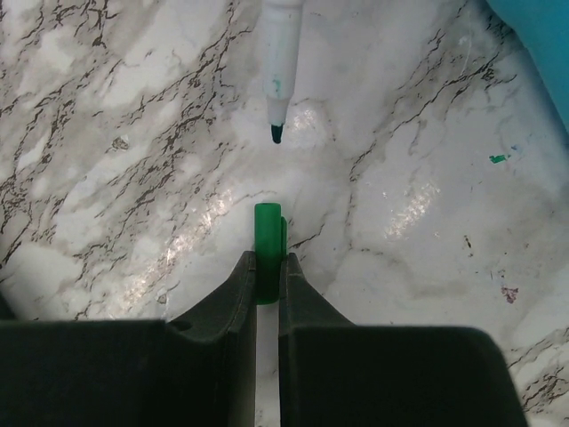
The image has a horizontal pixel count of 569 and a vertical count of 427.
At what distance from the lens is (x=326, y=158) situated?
150 millimetres

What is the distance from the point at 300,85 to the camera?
0.482 feet

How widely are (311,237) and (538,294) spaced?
10.6cm

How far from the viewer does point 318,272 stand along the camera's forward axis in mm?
154

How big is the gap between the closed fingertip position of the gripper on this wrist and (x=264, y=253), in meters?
0.007

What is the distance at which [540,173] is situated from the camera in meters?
0.150

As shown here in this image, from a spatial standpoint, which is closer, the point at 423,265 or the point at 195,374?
the point at 195,374

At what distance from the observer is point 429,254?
0.153m

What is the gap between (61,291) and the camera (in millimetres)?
156

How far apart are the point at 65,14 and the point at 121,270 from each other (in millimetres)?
111

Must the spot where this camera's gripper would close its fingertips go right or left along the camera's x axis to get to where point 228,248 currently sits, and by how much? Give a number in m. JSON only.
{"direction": "left", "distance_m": 0.019}

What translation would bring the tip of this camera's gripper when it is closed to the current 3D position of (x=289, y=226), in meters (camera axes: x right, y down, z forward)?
(0.007, -0.015, 0.003)

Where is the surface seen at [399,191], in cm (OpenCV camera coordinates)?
(4.9, -1.1, 15.1)

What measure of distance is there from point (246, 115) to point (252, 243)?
0.180 ft

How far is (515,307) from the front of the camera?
15.6 centimetres

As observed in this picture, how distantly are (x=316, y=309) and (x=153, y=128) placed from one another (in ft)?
0.356

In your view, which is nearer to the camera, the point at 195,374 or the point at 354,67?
the point at 195,374

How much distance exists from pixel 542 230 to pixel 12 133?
9.28 inches

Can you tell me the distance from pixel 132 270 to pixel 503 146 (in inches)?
6.75

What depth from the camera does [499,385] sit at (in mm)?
32

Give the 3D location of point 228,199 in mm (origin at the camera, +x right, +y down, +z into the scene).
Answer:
(-26, -8, 151)

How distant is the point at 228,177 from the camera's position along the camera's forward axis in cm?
15.0

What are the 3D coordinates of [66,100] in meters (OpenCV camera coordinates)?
(-0.094, -0.050, 0.147)

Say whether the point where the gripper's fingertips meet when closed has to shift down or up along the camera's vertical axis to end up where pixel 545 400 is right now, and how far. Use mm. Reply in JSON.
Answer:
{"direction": "down", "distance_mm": 66}
